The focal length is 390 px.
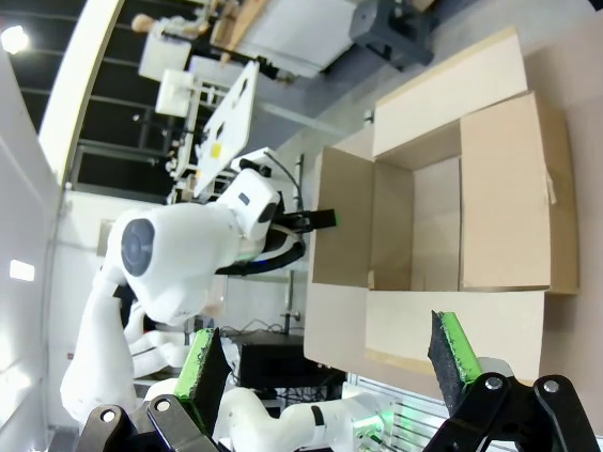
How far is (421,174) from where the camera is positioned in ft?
2.412

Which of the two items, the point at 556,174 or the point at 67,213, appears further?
the point at 67,213

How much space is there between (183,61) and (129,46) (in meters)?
1.080

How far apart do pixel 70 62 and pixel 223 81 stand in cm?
218.8

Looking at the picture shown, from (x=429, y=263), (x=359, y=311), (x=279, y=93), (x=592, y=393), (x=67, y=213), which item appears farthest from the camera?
(x=67, y=213)

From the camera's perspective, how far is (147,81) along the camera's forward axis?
16.618 ft

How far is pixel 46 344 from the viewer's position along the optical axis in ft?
14.337

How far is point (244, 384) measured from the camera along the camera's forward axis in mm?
1816

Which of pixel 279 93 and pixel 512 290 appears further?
pixel 279 93

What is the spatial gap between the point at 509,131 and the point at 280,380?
5.814ft

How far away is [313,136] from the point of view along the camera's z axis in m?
3.108

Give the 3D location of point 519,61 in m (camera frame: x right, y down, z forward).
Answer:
(0.288, -0.223, 0.434)

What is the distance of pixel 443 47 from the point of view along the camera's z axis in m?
1.887

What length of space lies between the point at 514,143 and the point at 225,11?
3.075 m

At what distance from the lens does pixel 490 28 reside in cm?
157.4

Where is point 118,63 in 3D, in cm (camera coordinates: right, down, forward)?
(-261.7, -233.0, 484.2)

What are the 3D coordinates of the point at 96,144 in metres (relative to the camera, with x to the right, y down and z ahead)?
(-2.888, -1.163, 4.938)

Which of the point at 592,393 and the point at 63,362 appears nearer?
the point at 592,393

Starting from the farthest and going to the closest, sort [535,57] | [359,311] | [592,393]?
1. [359,311]
2. [535,57]
3. [592,393]

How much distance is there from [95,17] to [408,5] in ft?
14.813

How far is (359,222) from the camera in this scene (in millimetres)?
694

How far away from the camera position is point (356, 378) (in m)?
1.017

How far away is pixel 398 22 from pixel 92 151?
460.5cm
